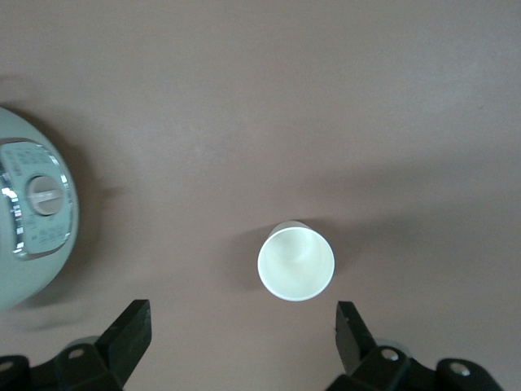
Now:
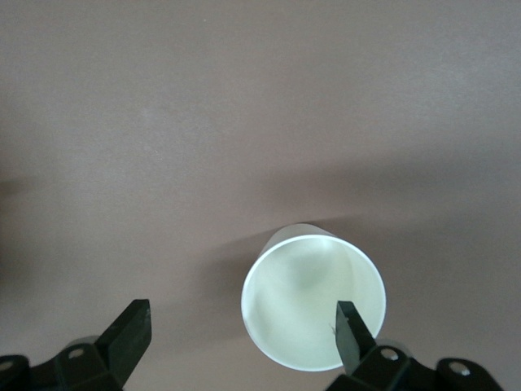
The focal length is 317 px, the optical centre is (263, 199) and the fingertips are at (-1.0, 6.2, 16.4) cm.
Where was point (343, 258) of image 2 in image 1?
[317, 246]
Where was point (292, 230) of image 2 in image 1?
[287, 225]
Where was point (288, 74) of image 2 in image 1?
[288, 127]
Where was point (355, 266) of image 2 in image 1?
[323, 253]
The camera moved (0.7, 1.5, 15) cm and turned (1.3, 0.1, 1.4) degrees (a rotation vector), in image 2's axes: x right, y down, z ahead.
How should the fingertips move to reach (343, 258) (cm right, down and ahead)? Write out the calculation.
In image 1: (317, 246)
Lens distortion: small
With the camera's turn undone = (317, 246) rotated by (-1.3, -0.1, -1.4) degrees = (318, 252)
Shift in x = 318 - 343 = -25 px
Pixels from centre = 318 - 263 = 55 px
Depth = (focal length · move right - pixels from centre · move ahead) / shift = (317 · 0.7 - 55 · 15) / (-25) = (221.9 - 825) / (-25) = -603.1 / (-25) = 24.1 cm
Right of the camera ≈ 6.2 cm
Down from the camera ≈ 4.6 cm
Offset = (right, down, depth) - fingertips = (6.2, 4.6, 24.1) - (-1.0, 6.2, 16.4) = (7.2, -1.6, 7.7) cm
Between the fingers? no
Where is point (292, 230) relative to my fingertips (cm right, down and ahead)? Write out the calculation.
In image 1: (287, 225)
Lens distortion: small
With the camera's turn undone = (287, 225) rotated by (-1.3, -0.1, -1.4) degrees = (287, 232)
Shift in x = 287 - 292 = -5 px, too small to triangulate
Depth ≈ 20.5 cm
Right of the camera = (x - centre x) · depth / focal length = (292 - 263) · 20.5 / 317 = 1.9 cm
Down from the camera = (y - centre y) · depth / focal length = (230 - 199) · 20.5 / 317 = 2.0 cm
Offset = (right, down, depth) - fingertips = (1.9, 2.0, 20.5) - (-1.0, 6.2, 16.4) = (2.9, -4.2, 4.1) cm
Between the fingers? no
